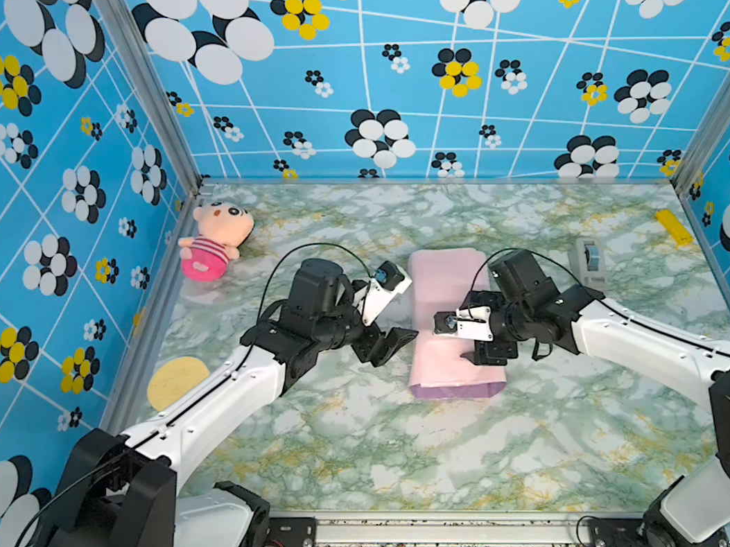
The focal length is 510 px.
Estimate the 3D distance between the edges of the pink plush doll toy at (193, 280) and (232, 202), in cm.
17.6
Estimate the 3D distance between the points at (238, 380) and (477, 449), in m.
0.470
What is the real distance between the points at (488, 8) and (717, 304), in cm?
74.0
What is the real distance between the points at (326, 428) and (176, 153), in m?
0.711
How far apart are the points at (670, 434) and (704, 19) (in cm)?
75.5
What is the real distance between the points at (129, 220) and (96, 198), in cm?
11.7
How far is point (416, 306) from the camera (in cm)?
93.0
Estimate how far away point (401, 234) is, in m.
1.130
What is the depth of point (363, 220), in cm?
116.0
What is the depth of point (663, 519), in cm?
65.0
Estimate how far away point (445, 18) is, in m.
0.967
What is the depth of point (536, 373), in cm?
92.7
